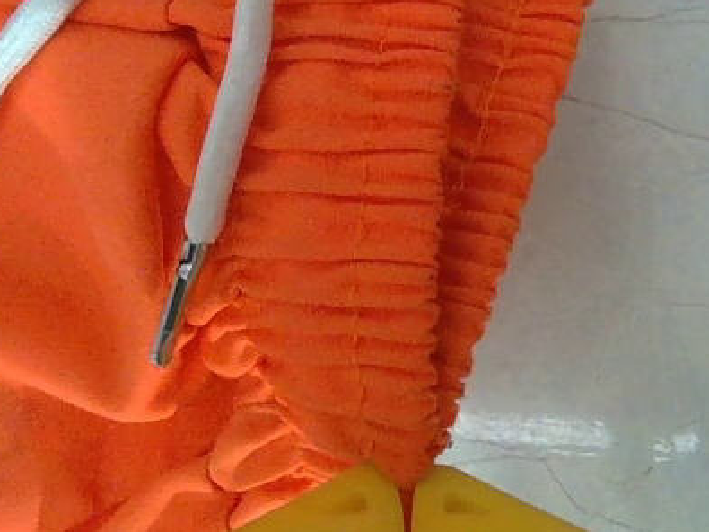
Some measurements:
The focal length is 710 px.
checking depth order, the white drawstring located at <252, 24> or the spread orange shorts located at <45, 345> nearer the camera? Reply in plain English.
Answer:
Looks like the white drawstring.
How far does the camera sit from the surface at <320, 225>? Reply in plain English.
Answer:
9.5 centimetres or so.
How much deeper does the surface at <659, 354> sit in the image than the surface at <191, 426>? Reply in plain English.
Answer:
My estimate is 2.6 centimetres.
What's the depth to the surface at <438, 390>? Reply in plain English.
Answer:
The depth is 10.2 centimetres.
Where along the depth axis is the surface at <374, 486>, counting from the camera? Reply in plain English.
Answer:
Its depth is about 8.5 centimetres.
